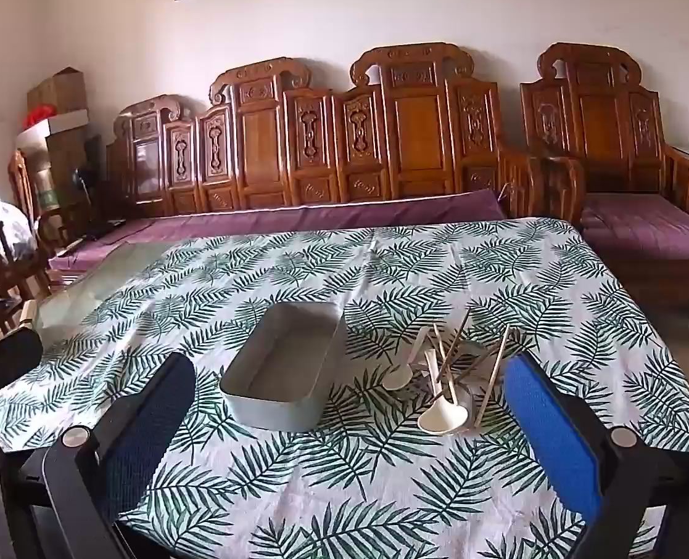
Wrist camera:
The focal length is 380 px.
Question: Checking: how far is point <617, 253> from my camera right now? Use millimetres.
Answer: 882

Question: Give me the range from the camera to point <200, 280>. Use millimetres.
Answer: 827

Question: Distance of point <89, 178> from the lens? Use millimetres.
Answer: 1664

Question: depth of point <541, 306>
Use millimetres.
Answer: 565

Question: What distance separates point <459, 145> from the camera? Use millimetres.
Answer: 1426

Question: Now determine: point <306, 275> or point <277, 177>, which is farther from the camera?
Answer: point <277, 177>

